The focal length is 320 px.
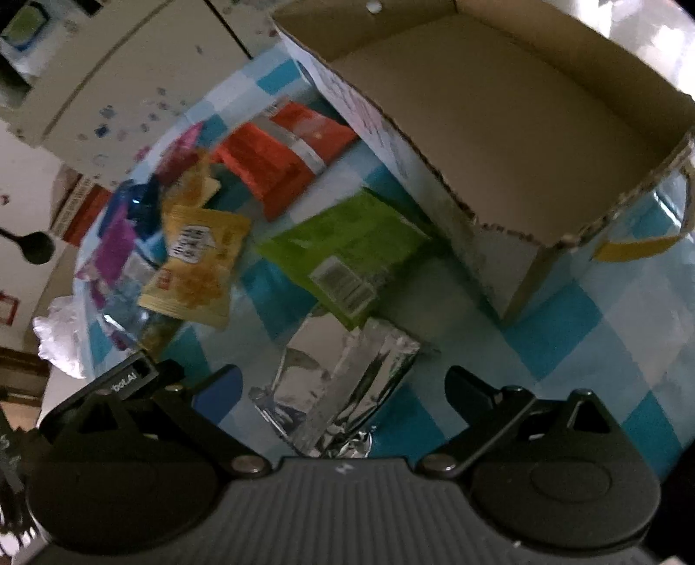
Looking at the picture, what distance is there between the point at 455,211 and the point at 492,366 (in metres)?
0.084

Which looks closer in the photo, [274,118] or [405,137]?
[405,137]

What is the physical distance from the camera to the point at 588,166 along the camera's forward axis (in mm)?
153

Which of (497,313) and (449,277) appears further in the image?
(449,277)

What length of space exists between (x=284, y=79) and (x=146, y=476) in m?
0.354

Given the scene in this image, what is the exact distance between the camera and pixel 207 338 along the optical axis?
21.9cm

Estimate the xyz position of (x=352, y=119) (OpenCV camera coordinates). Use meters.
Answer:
(0.006, -0.113, 0.190)

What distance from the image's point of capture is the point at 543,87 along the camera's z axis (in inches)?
6.94

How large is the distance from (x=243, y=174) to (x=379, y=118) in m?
0.123

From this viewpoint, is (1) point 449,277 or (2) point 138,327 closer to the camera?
(1) point 449,277

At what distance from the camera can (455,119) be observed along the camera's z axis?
19.2cm

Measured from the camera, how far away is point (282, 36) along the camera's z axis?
19.9cm

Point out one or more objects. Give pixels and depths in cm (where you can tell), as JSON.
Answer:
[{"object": "green packet", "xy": [348, 247]}, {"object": "silver foil packet", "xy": [339, 383]}, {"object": "open cardboard box", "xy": [499, 144], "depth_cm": 17.7}]

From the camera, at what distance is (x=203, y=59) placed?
0.292 metres

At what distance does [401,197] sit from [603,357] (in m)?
0.155

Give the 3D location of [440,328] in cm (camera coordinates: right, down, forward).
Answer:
(5.2, 1.9, 16.7)

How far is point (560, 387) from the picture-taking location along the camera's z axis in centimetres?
13.5

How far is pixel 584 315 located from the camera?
0.140 metres
